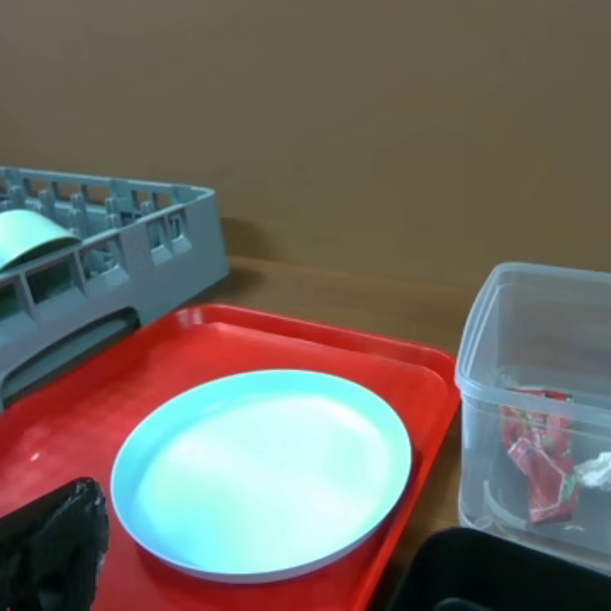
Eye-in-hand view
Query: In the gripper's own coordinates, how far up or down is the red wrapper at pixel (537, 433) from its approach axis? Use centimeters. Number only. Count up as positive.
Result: -10
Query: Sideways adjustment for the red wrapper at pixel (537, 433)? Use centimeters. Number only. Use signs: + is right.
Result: 8
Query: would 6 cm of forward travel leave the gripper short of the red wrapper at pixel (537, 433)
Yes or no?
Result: yes
